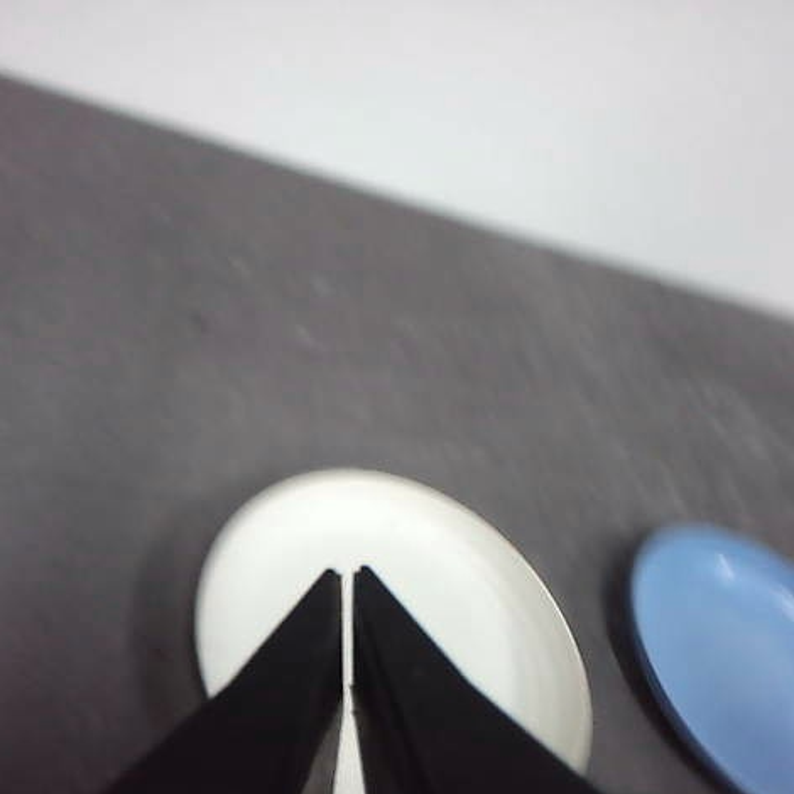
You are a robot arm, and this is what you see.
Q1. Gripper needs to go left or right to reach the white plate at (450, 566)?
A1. right

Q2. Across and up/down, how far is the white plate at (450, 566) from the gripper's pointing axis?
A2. right: 0.058 m, down: 0.171 m

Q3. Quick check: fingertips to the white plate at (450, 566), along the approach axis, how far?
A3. 0.278 m

